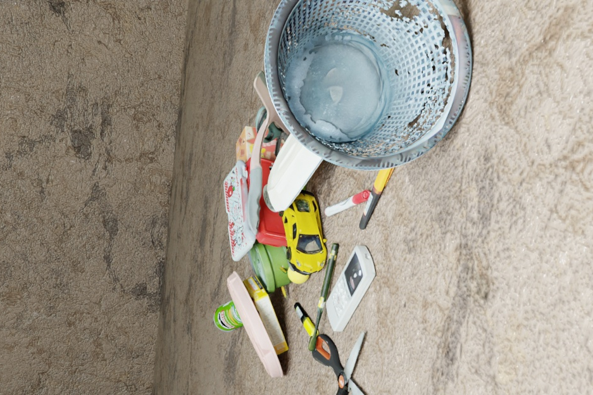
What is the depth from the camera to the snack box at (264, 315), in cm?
114.2
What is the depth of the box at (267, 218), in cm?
111.2
